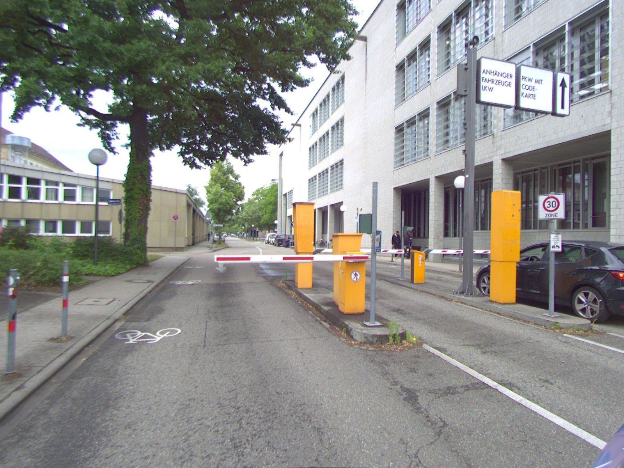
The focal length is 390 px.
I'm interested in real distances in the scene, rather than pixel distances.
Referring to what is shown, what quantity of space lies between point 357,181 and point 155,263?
20424mm

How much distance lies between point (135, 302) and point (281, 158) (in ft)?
240

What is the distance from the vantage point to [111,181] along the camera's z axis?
32.2 m

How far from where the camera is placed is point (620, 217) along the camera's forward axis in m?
11.5

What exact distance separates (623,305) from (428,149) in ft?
59.7

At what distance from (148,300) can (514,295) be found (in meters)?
7.79

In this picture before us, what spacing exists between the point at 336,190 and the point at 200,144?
20295 mm

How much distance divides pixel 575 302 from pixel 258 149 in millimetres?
17620

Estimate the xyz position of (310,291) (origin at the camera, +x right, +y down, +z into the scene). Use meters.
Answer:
(-0.03, 1.28, 9.00)

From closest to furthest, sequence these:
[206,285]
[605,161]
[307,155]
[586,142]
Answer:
[206,285]
[586,142]
[605,161]
[307,155]

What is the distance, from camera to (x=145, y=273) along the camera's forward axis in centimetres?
1337

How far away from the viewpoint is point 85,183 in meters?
31.8

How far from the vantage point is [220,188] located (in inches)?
1842

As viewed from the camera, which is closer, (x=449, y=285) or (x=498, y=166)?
(x=449, y=285)

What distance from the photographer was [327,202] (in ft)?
143

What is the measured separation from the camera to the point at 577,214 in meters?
16.2

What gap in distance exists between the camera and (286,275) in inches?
466

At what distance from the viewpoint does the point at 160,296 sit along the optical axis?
367 inches

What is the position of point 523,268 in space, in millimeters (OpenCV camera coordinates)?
(4238, 663, 7581)

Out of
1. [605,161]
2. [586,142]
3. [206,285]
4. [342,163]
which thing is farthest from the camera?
[342,163]

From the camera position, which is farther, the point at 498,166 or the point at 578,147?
the point at 498,166

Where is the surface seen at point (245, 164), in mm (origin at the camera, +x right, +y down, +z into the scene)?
(-3865, -3900, 22808)

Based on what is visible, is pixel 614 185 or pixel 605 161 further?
pixel 605 161
